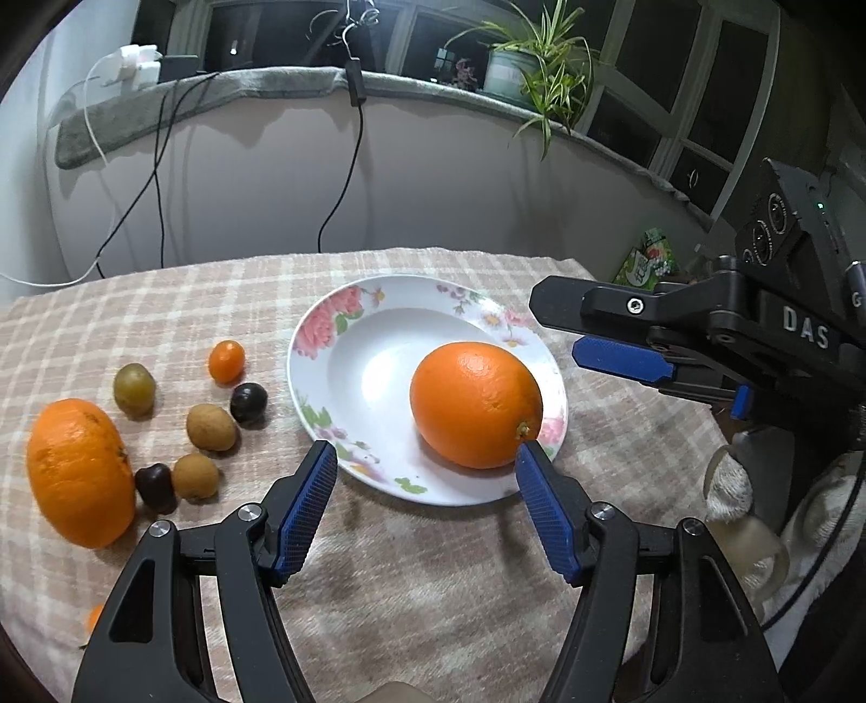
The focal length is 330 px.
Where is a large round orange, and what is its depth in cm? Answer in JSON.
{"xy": [477, 403], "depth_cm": 14.3}
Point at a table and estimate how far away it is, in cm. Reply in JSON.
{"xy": [163, 303], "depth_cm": 21.9}
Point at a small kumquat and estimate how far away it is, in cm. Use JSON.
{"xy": [226, 360], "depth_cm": 18.2}
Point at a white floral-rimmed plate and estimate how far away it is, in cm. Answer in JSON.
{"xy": [347, 373], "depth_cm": 20.7}
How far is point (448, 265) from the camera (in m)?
0.35
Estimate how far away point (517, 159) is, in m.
0.45
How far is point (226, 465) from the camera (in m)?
0.15
